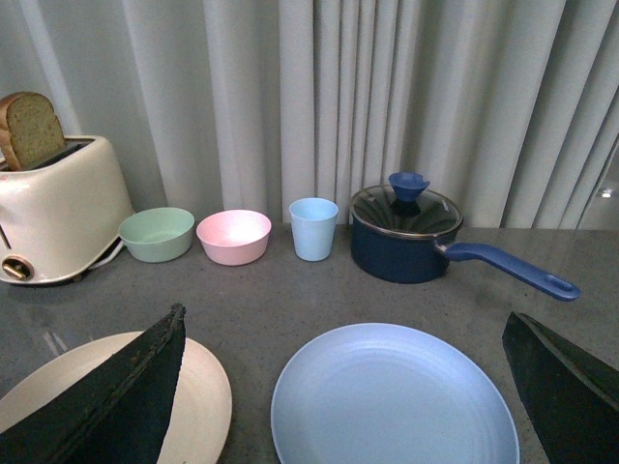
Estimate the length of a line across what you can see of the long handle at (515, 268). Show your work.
Real span ~ 17.0 cm
Opposite edges: (445, 243), (579, 292)
Span in the image = sqrt((579 - 445)**2 + (292 - 243)**2) = 143 px
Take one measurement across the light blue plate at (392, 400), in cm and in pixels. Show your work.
Real span ~ 22.4 cm
Opposite edges: (273, 393), (499, 393)
Span in the image = 499 - 273 = 226 px
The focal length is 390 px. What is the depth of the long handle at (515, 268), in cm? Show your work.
Depth = focal length * real span / span in the image = 390 * 17.0 / 143 = 46.4 cm
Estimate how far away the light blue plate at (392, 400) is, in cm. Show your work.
Depth = focal length * real span / span in the image = 390 * 22.4 / 226 = 38.7 cm
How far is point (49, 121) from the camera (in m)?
0.568
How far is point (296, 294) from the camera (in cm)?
54.9
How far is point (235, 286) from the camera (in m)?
0.562
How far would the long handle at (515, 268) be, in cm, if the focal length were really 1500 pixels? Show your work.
Depth = focal length * real span / span in the image = 1500 * 17.0 / 143 = 178.3 cm
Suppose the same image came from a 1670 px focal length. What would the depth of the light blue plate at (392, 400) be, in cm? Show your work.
Depth = focal length * real span / span in the image = 1670 * 22.4 / 226 = 165.5 cm
